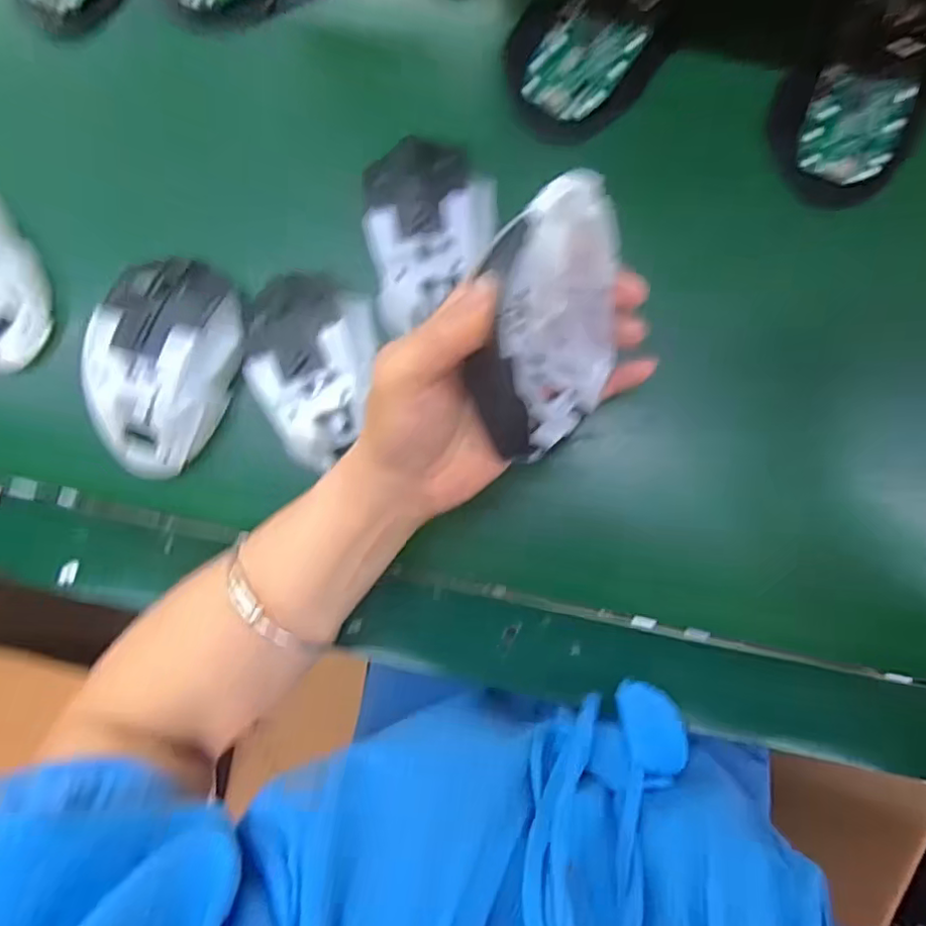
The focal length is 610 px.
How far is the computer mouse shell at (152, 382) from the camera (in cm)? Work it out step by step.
Edge pixels: (162, 259), (162, 479)
Real span ≈ 11.7 cm
Span in the image = 479 − 259 = 220 px
Distance from the camera = focal length × real span / span in the image = 610 × 11.7 / 220 = 32.4 cm
